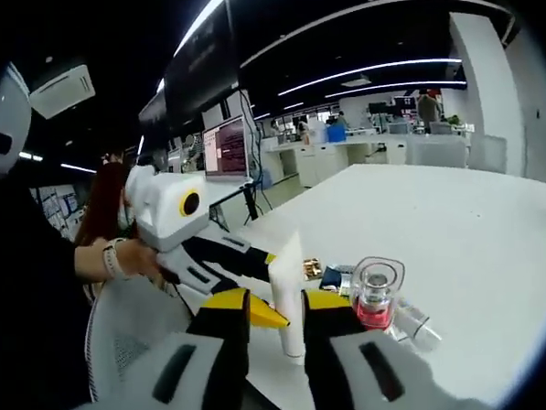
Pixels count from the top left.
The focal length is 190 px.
[request] camera distance: the point at (338, 268) less than the point at (358, 157)? Reply YES or NO.
[reply] YES.
[request] how far away is the point at (320, 146) from the camera in this shot
(Unit: metres) Roughly is fine. Tell me briefly.
[reply] Approximately 2.7 m.
[request] Is it the point at (263, 156) or the point at (183, 282) that's farther from the camera? Answer in a sentence.
[reply] It would be the point at (263, 156).
[request] How far does the camera sit from the point at (230, 158) (metres)? Roughly is fine. Tell me briefly.
[reply] 0.7 m, roughly.
[request] How far off is the point at (303, 153) from whoever took this picture (metres)? Roughly is fine. Answer in a sentence.
[reply] I'd estimate 3.0 m.
[request] Now find how far the point at (338, 268) is from the point at (263, 156). (Unit: metres) Roughly is fine. Answer in a sentence.
[reply] My estimate is 3.6 m.
